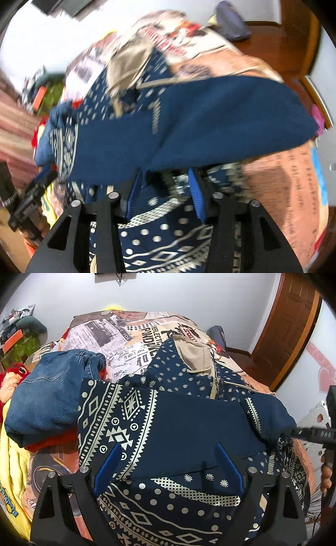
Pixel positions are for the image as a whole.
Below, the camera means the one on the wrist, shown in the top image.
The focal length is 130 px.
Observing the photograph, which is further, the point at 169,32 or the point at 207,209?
the point at 169,32

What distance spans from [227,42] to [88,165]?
1.737 ft

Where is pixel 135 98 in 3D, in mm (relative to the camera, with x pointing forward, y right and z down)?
(241, -57, -79)

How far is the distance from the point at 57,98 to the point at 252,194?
2011 millimetres

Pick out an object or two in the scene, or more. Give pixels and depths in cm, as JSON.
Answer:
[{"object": "plain navy sleeve", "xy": [210, 117], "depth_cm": 16.2}]

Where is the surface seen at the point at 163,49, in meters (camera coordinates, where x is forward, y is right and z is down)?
(0.359, -0.004, -0.297)

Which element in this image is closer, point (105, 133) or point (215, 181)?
point (215, 181)

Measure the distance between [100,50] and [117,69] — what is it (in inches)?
19.27

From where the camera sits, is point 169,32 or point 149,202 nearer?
point 149,202

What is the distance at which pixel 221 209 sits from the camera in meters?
0.062

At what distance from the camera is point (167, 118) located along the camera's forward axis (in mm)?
189

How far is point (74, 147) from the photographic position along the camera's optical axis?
0.884ft

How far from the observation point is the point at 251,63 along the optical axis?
179 mm

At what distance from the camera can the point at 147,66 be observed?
268 mm

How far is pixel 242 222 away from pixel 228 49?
0.371 m

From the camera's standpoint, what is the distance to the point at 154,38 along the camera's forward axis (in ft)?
1.252

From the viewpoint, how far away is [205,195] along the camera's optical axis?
76mm

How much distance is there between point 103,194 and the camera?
0.183 m
